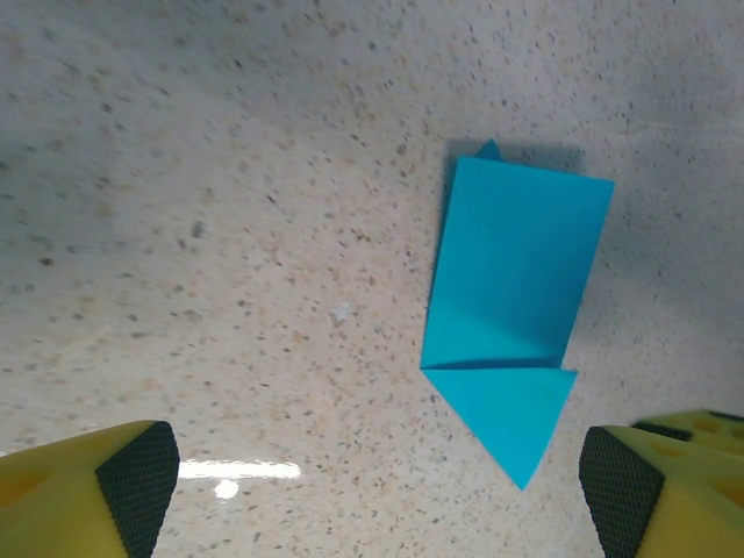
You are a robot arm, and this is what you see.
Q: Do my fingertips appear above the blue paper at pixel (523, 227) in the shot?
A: no
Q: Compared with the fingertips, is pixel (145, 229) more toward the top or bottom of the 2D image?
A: top
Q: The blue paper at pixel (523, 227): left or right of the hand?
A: right
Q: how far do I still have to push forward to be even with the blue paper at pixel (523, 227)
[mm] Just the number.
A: 143
